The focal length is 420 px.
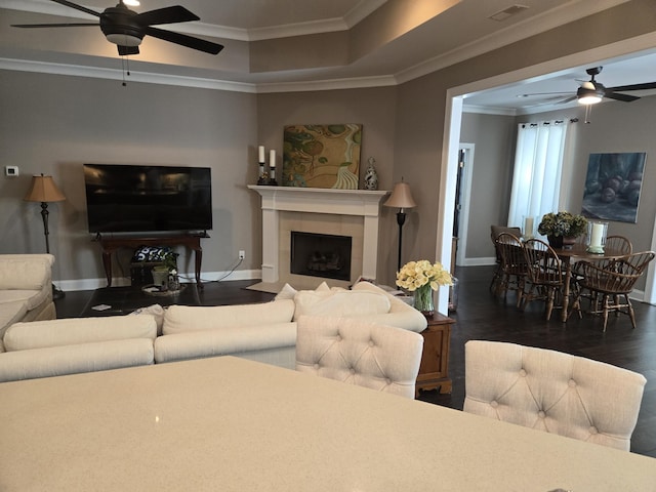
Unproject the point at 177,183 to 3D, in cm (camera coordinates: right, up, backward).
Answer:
(-201, 83, -568)

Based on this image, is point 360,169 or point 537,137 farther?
point 537,137

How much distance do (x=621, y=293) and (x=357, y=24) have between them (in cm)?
412

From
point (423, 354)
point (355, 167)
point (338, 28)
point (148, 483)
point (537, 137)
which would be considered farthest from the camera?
point (537, 137)

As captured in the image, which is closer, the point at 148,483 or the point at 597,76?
the point at 148,483

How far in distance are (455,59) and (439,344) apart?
283 centimetres

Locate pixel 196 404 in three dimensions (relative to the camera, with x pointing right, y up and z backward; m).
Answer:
(-0.38, -0.46, -1.23)

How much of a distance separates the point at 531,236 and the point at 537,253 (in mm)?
1501

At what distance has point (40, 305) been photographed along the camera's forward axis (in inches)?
153

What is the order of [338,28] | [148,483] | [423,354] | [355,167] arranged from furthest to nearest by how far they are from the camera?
[355,167]
[338,28]
[423,354]
[148,483]

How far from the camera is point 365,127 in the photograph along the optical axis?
5.64 m

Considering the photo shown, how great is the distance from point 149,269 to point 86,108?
2.19 metres

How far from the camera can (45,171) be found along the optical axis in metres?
5.37

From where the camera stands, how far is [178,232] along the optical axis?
19.8 ft

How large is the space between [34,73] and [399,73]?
443cm

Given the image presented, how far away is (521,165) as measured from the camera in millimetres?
7539

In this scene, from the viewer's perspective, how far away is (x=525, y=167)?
7520 mm

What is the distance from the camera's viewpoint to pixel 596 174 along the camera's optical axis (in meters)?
6.43

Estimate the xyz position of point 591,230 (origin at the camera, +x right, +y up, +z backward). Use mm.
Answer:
(3221, 194, -5172)

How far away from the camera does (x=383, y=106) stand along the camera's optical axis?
5492 millimetres

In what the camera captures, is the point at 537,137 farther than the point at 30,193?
Yes

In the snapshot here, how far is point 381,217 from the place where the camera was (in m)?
5.69

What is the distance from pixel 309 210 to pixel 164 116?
233 centimetres
